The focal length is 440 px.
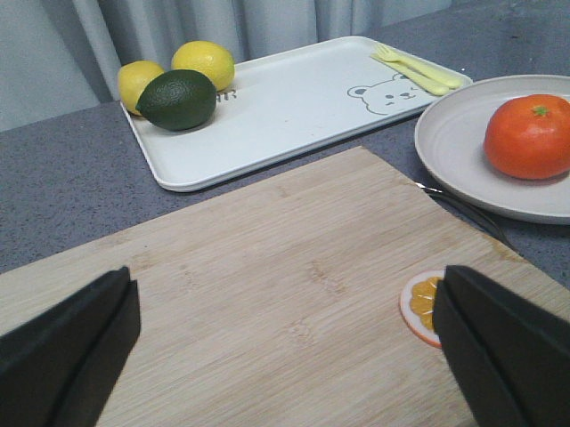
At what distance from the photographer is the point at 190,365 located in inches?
9.59

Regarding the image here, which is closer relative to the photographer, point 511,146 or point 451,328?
point 451,328

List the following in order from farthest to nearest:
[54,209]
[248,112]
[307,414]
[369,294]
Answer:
[248,112] → [54,209] → [369,294] → [307,414]

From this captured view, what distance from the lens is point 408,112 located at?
0.477 meters

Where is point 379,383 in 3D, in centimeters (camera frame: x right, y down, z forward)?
(4.8, 9.6, 22.6)

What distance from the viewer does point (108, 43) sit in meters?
0.557

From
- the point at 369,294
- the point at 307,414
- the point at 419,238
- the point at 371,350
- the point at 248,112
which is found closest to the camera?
the point at 307,414

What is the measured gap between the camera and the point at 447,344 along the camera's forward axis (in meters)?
0.110

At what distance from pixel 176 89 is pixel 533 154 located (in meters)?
0.338

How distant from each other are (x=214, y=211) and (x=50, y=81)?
1.093 ft

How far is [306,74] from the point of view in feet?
1.958

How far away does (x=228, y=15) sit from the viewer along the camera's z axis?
0.612 meters

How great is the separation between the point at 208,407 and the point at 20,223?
265mm

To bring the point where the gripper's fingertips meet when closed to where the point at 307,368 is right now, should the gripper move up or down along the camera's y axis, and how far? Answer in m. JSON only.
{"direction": "down", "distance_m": 0.060}

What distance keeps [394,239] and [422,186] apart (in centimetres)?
8.2

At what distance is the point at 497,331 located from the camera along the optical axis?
3.44 inches

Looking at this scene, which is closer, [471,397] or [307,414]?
[471,397]

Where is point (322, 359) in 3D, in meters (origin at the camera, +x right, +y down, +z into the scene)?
(0.020, 0.089, 0.239)

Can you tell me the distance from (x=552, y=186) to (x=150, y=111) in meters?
0.384

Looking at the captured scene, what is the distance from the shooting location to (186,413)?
222 mm

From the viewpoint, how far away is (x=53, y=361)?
0.257 feet

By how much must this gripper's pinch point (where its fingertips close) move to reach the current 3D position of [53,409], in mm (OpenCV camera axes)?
(-40, 5, -38)

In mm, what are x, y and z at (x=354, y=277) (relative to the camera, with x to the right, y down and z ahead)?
(44, 53, 285)

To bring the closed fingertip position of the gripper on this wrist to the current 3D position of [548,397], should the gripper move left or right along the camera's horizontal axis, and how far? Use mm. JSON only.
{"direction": "right", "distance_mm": 43}

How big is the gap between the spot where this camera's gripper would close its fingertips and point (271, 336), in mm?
146

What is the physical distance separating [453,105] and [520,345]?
43.2 cm

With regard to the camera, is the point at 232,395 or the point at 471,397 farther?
the point at 232,395
